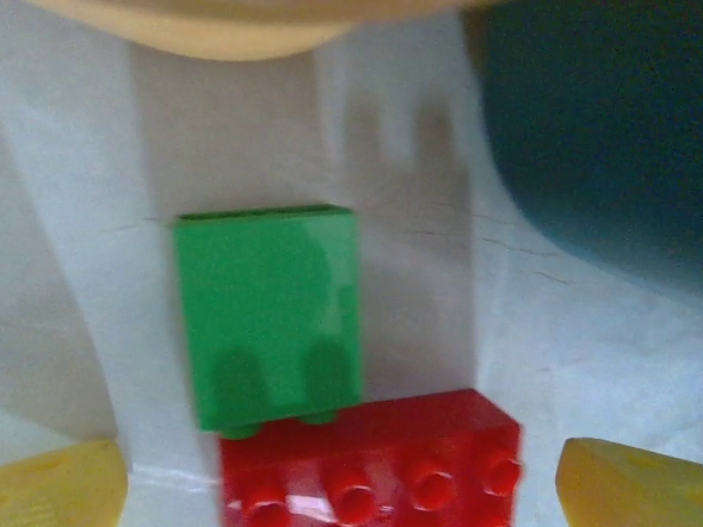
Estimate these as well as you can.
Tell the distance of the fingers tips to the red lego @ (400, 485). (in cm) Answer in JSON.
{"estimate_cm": 1.2}
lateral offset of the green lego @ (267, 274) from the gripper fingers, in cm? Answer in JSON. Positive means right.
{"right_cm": -1.3}
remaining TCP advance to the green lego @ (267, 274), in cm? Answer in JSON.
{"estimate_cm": 0.6}
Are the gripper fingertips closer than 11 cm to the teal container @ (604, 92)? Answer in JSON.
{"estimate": true}
